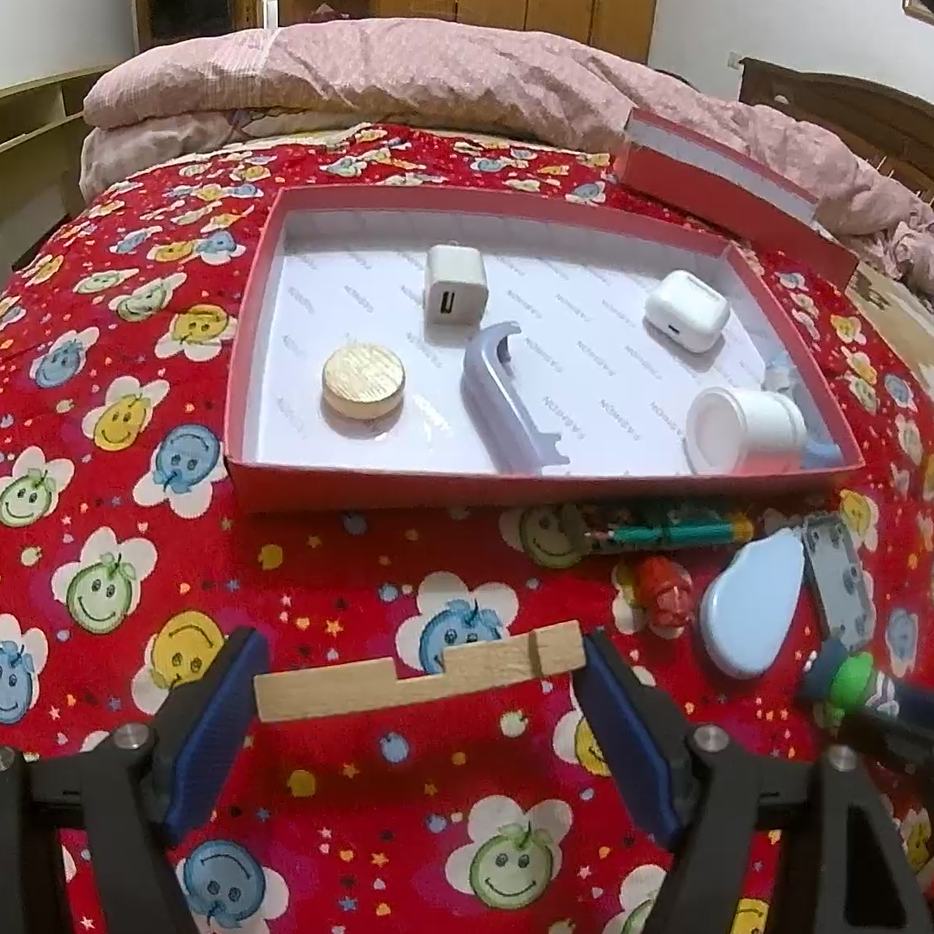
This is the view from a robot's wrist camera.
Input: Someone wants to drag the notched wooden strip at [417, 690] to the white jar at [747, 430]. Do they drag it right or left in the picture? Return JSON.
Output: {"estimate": "right"}
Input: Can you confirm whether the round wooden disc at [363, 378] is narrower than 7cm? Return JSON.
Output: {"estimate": true}
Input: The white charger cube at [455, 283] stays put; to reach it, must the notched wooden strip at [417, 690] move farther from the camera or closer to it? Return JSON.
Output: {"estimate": "farther"}
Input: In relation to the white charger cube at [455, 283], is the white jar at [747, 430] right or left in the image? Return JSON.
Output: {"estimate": "right"}
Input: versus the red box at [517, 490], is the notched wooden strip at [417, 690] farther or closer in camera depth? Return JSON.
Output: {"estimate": "closer"}
